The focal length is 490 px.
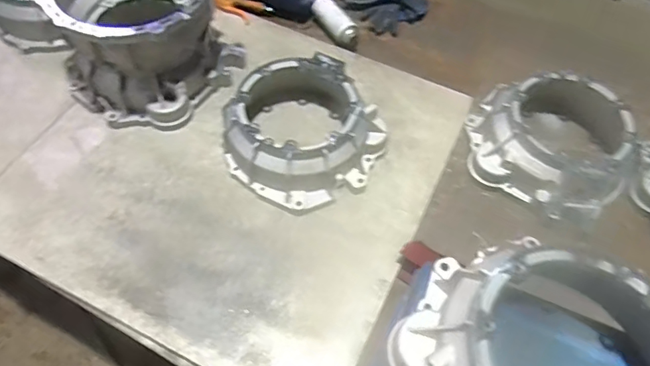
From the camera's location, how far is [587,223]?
92.4cm

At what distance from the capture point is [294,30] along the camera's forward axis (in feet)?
4.154

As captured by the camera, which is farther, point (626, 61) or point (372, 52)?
point (626, 61)

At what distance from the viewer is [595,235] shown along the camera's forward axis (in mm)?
963

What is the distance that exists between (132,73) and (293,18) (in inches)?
17.62

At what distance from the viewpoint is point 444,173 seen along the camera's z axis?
3.396 ft

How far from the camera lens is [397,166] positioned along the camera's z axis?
1032 millimetres

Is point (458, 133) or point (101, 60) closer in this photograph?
point (101, 60)

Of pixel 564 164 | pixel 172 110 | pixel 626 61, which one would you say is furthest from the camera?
pixel 626 61

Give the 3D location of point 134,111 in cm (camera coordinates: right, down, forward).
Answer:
(-39.9, -15.0, 103.8)

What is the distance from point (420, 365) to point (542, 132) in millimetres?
687

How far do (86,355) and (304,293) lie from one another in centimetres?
70.6

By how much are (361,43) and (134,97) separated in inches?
22.24

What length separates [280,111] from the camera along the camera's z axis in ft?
3.644

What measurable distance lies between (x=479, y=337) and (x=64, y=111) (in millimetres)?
966

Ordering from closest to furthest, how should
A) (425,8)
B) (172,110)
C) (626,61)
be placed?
(172,110), (425,8), (626,61)

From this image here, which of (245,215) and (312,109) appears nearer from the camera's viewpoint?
(245,215)

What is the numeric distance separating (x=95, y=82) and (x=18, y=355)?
736mm

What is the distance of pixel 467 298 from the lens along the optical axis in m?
0.569

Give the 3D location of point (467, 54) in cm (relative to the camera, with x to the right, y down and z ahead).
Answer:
(35.1, -31.7, 121.9)

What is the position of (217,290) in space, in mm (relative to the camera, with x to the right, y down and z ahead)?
(-191, 193, 883)

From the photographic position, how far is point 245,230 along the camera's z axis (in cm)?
94.5

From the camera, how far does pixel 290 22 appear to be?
125.2 centimetres
